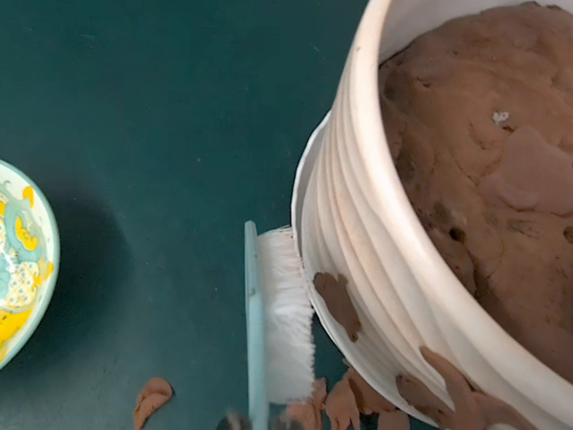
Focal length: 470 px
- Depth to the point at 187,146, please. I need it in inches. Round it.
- About 13in.
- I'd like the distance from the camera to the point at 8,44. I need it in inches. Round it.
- About 13in.
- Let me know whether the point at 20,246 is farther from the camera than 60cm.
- No.
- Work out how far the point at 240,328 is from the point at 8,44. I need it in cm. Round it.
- About 27cm.
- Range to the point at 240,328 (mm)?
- About 297mm.
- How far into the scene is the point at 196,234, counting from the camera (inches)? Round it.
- About 12in.
